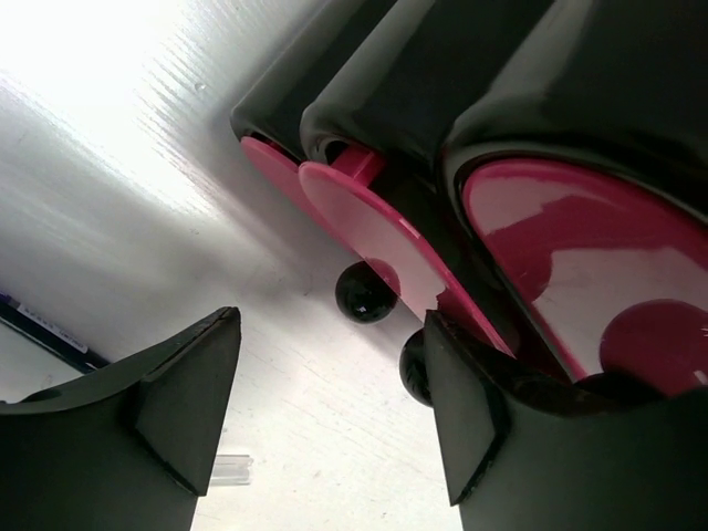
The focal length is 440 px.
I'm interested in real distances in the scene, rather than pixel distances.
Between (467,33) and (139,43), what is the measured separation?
0.405ft

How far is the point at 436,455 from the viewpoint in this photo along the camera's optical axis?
1.130ft

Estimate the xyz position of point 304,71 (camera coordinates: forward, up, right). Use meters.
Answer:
(0.150, 0.069, -0.014)

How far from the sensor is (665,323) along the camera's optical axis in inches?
2.99

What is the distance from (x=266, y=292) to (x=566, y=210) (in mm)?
169

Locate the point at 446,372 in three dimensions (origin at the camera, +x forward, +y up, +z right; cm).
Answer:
(11.6, -2.7, 2.7)

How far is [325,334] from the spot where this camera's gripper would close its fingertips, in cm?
10.1

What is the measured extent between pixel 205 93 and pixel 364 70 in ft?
0.310

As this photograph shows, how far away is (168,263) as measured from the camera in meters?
0.189

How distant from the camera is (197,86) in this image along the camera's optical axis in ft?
0.573

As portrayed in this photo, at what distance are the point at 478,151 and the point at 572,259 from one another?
0.027 meters

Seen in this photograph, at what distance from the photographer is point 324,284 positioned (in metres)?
0.238

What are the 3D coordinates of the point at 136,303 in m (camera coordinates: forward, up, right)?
(0.186, -0.015, -0.090)

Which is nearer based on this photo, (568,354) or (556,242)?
(556,242)

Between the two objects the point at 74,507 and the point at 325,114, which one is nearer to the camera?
the point at 74,507

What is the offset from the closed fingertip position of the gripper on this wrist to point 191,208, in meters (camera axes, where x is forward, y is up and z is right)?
(0.038, 0.043, -0.061)

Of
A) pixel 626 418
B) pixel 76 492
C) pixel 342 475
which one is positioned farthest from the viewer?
pixel 342 475

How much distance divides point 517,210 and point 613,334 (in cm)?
3.7

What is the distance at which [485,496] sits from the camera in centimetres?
8.5

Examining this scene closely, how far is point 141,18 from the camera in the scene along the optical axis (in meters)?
0.158

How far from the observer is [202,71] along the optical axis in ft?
0.572

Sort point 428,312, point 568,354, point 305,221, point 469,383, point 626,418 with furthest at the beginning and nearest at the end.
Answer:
point 305,221
point 428,312
point 568,354
point 469,383
point 626,418

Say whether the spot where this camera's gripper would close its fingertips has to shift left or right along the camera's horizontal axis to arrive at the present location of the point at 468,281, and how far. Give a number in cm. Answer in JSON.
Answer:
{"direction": "right", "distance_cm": 3.7}

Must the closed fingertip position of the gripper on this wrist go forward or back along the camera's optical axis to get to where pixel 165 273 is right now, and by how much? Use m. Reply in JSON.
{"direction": "forward", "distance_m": 0.040}

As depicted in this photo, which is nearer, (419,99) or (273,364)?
(419,99)

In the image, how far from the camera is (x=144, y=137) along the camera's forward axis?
0.170 meters
